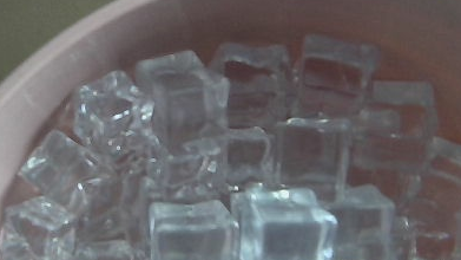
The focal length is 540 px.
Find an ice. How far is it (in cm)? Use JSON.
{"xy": [287, 229], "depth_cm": 15.9}
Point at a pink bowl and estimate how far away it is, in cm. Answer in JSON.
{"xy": [443, 31], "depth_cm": 14.3}
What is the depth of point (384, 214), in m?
0.172
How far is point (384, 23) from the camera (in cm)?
15.0
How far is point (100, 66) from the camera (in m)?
0.157
